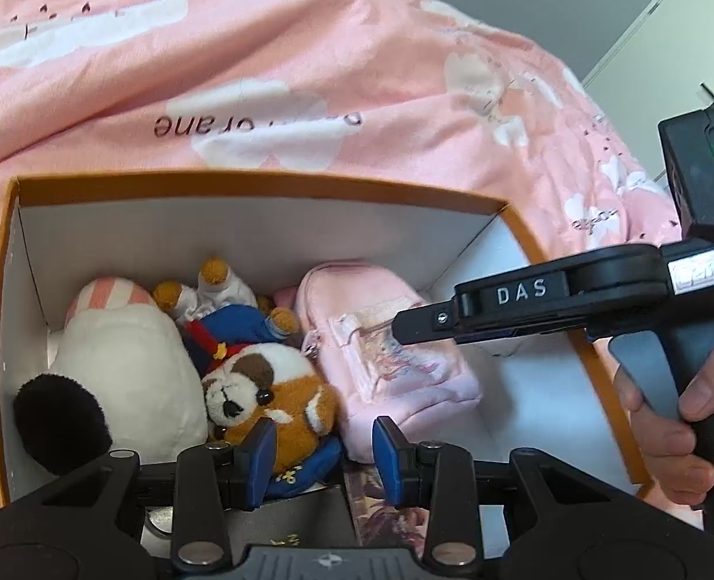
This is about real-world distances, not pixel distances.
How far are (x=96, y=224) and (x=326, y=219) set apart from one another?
0.387 ft

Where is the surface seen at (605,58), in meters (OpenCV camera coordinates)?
(1.449, -1.366, 1.937)

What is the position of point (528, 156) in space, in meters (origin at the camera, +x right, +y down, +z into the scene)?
(0.244, -0.192, 0.560)

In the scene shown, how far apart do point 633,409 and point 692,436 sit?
0.032 metres

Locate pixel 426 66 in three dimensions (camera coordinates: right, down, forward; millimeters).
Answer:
(81, -250, 435)

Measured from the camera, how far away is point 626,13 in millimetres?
1660

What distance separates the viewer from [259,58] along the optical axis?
0.331m

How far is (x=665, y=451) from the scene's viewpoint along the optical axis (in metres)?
0.142

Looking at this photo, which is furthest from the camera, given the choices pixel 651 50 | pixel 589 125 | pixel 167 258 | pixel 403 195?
pixel 651 50

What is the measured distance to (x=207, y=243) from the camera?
0.678ft

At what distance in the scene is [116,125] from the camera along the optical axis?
0.259 m

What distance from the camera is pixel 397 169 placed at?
1.225ft

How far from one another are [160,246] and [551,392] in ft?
0.819

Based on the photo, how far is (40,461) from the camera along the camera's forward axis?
11.1cm

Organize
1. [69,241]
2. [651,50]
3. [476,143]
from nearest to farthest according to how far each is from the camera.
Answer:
[69,241]
[476,143]
[651,50]

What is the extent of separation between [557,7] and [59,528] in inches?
95.89

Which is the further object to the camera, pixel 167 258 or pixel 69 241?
pixel 167 258

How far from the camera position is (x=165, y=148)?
0.283m

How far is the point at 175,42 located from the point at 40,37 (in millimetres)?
124

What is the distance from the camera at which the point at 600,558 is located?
5.0 centimetres

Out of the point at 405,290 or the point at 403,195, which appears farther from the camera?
the point at 405,290

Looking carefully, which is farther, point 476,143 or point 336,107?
point 476,143

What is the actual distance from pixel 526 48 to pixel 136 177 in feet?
3.974
